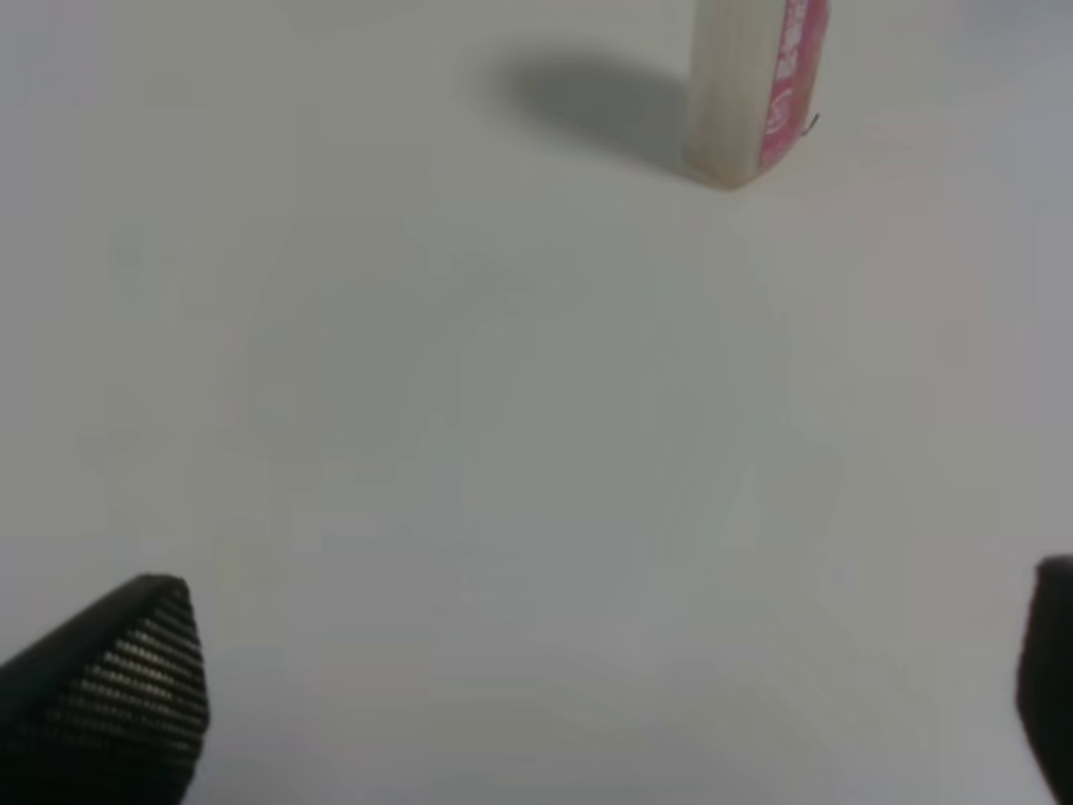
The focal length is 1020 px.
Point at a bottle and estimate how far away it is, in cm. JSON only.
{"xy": [758, 49], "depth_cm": 41.0}
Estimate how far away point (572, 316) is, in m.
0.43
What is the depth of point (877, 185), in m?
0.47
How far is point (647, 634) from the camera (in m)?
0.33
